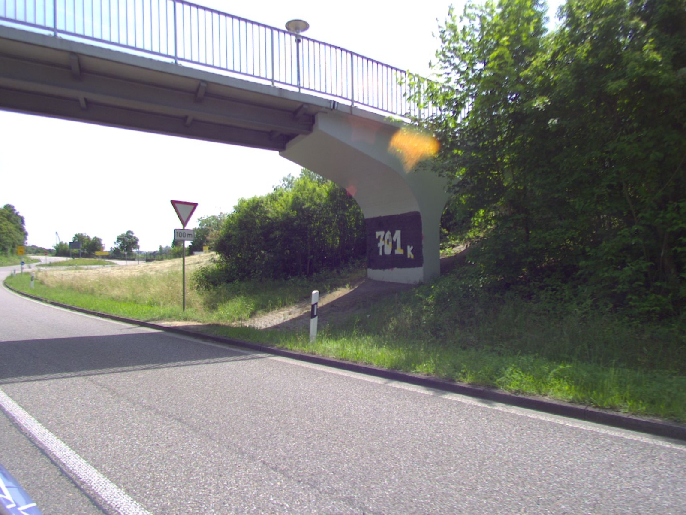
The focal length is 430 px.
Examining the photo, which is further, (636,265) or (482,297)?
(482,297)

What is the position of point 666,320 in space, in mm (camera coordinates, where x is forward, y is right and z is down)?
(7114, 5265, 1000)

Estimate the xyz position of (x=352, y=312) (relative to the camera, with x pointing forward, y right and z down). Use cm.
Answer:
(1065, 24, 133)

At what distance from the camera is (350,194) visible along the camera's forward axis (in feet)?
44.7

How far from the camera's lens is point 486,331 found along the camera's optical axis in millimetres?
7990

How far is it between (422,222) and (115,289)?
15300 mm

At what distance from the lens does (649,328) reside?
6.99m

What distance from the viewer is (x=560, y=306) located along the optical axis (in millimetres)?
8246

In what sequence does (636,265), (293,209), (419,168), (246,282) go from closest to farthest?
(636,265) < (419,168) < (293,209) < (246,282)

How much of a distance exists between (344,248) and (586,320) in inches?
394

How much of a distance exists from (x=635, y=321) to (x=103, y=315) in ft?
43.4

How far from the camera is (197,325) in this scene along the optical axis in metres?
10.5

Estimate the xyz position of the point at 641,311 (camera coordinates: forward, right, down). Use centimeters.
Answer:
(736, 503, 89)

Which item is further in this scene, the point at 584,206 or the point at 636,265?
the point at 584,206

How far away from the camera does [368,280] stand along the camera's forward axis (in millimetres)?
13888

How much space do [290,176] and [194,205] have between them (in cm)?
4000

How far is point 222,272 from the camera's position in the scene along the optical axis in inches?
656

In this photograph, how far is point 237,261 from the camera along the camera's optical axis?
53.6ft

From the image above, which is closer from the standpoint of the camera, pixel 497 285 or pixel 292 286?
pixel 497 285

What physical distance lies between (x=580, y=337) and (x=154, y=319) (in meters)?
9.69

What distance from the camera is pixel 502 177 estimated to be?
10.1m

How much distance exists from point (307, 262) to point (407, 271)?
485cm

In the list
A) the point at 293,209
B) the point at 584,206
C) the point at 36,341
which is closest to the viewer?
the point at 584,206
